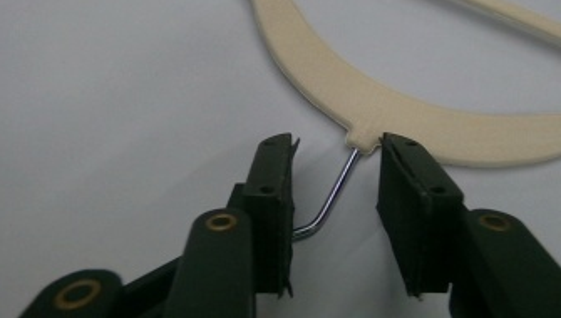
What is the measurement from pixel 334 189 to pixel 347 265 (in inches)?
0.85

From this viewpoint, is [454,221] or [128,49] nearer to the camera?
[454,221]

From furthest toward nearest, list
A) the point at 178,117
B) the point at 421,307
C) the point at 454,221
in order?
1. the point at 178,117
2. the point at 421,307
3. the point at 454,221

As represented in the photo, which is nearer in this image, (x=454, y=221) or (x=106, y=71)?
(x=454, y=221)

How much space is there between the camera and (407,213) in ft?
0.24

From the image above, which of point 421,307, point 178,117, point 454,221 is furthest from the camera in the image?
point 178,117

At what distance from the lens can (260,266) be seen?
7.4 centimetres

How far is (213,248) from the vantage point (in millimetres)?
61

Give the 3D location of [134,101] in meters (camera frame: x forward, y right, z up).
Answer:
(0.122, -0.048, 0.019)

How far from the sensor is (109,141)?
0.12m

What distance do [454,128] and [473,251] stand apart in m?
0.05

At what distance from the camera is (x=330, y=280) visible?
3.92 inches

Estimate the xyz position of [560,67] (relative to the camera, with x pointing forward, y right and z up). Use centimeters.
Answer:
(11.9, 9.7, 3.2)

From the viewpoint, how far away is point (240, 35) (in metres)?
0.13

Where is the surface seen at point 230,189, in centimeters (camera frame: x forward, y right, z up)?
(11.0, -1.5, -0.9)

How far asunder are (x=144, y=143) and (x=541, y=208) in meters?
0.12

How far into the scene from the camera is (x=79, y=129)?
12.0 cm

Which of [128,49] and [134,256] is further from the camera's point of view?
[128,49]

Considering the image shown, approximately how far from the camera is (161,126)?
119 mm

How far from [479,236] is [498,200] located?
0.05 metres

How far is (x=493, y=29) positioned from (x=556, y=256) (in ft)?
0.26

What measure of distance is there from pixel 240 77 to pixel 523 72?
97 mm

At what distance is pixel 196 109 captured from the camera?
0.12m
